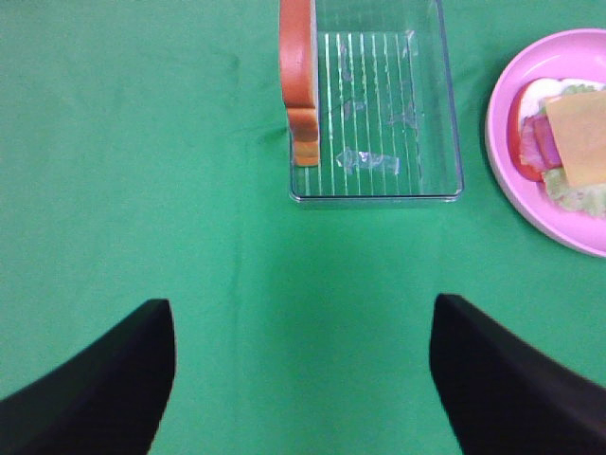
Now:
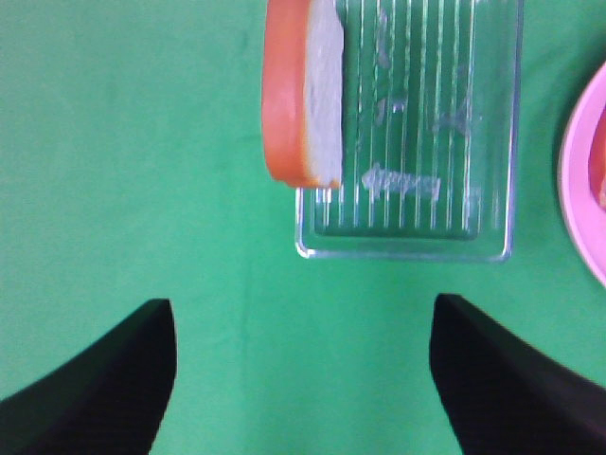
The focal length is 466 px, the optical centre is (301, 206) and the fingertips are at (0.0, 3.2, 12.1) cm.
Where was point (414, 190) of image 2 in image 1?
[379, 166]
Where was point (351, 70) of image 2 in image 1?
[321, 82]
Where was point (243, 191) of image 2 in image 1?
[234, 172]
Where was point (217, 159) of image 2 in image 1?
[211, 147]
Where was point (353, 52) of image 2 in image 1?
[322, 71]
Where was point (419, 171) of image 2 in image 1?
[382, 152]
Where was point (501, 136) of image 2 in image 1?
[440, 128]
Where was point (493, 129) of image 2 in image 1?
[433, 122]
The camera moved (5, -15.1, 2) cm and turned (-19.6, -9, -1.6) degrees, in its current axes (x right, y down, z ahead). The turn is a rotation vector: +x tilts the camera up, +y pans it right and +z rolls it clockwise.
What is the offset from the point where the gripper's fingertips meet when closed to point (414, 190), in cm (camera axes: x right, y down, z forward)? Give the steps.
Match in image 1: (379, 166)
Lens distortion: small
Without the rotation = (379, 166) rotated by (19.6, 9, 1.6) degrees = (473, -9)
Disparity in y = -9 - 190 = -199 px
Pixels from centre = -9 - 206 = -215 px
Depth = (focal length * move down - pixels from centre * move ahead) / disparity = (466 * (-15.1) - (-215) * 2) / (-199) = (-7036.6 - (-430)) / (-199) = -6606.6 / (-199) = 33.2 cm
Right of the camera = (x - centre x) * depth / focal length = (414 - 301) * 33.2 / 466 = 8.1 cm
Down from the camera = (y - centre y) * depth / focal length = (190 - 206) * 33.2 / 466 = -1.1 cm
From the fingertips = (right, down, depth) - fingertips = (8.1, -1.1, 33.2) - (0.0, 3.2, 12.1) = (8.1, -4.3, 21.1) cm
Between the fingers? no
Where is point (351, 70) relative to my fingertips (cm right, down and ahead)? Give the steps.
Match in image 1: (321, 82)
Lens distortion: small
Without the rotation = (321, 82) rotated by (19.6, 9, 1.6) degrees = (413, -118)
Disparity in y = -118 - 70 = -188 px
Pixels from centre = -118 - 206 = -324 px
Depth = (focal length * move down - pixels from centre * move ahead) / disparity = (466 * (-15.1) - (-324) * 2) / (-188) = (-7036.6 - (-648)) / (-188) = -6388.6 / (-188) = 34.0 cm
Right of the camera = (x - centre x) * depth / focal length = (351 - 301) * 34.0 / 466 = 3.6 cm
Down from the camera = (y - centre y) * depth / focal length = (70 - 206) * 34.0 / 466 = -9.9 cm
From the fingertips = (right, down, depth) - fingertips = (3.6, -9.9, 34.0) - (0.0, 3.2, 12.1) = (3.6, -13.1, 21.9) cm
Between the fingers? no
